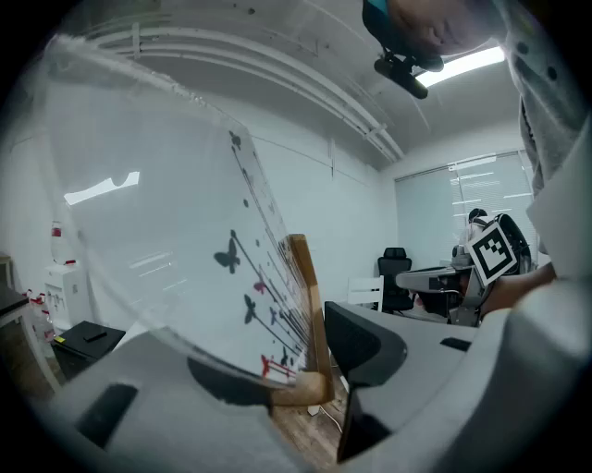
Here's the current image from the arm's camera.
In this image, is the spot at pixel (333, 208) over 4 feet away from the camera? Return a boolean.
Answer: true
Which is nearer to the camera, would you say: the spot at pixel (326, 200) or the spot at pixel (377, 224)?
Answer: the spot at pixel (326, 200)
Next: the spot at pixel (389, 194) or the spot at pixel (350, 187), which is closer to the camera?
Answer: the spot at pixel (350, 187)
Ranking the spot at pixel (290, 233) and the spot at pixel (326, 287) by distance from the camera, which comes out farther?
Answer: the spot at pixel (326, 287)
